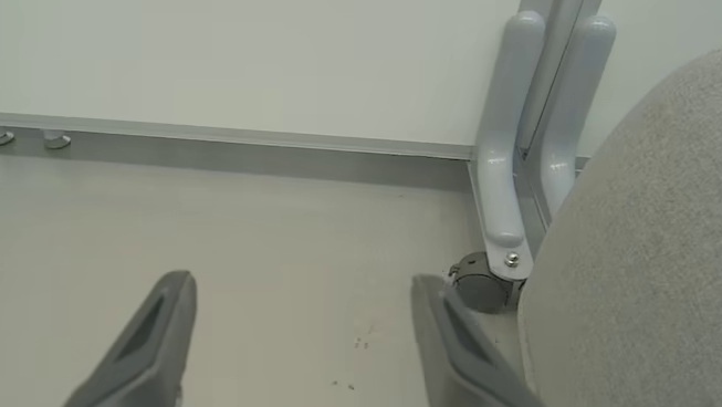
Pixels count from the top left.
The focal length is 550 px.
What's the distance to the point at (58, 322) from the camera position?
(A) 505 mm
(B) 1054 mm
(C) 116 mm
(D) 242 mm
(A) 505 mm

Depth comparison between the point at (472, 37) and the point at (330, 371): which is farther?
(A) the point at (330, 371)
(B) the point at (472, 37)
(B) the point at (472, 37)

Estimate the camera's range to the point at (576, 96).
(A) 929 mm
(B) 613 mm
(B) 613 mm

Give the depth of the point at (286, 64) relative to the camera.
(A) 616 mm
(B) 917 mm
(A) 616 mm

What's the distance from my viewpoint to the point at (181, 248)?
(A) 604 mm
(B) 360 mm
(A) 604 mm

